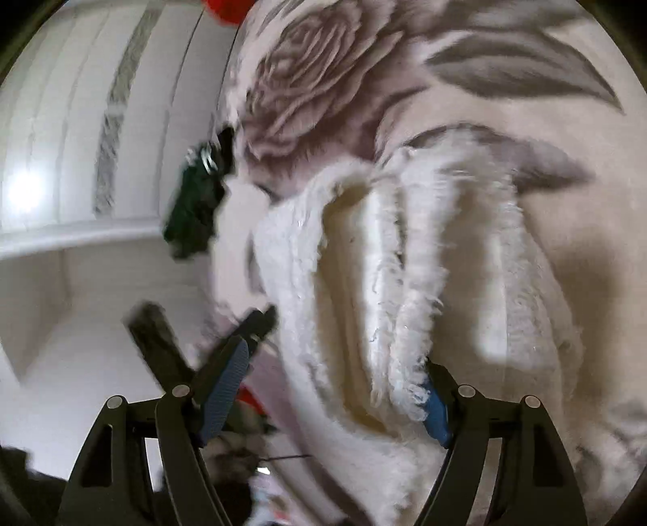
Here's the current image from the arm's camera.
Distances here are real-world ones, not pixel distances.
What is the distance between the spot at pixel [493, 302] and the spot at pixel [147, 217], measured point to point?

around 65.4 inches

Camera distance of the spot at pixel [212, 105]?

around 43.0 inches

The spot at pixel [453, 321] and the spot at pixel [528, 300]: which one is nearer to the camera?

the spot at pixel [528, 300]

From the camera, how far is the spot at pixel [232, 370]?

around 3.5 inches

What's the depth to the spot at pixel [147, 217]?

around 48.0 inches

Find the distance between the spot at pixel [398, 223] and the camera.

around 4.0 inches

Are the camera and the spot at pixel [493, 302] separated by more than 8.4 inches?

no

